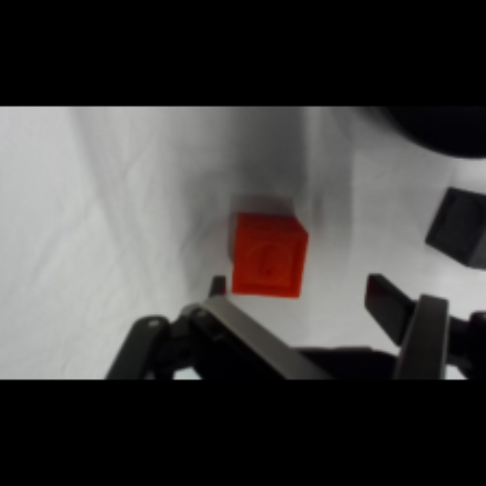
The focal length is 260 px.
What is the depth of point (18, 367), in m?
0.294
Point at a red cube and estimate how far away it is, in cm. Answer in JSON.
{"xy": [267, 254], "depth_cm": 20.3}
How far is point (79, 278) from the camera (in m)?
0.260
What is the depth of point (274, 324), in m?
0.279
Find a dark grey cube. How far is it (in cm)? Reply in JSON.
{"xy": [461, 228], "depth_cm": 21.7}
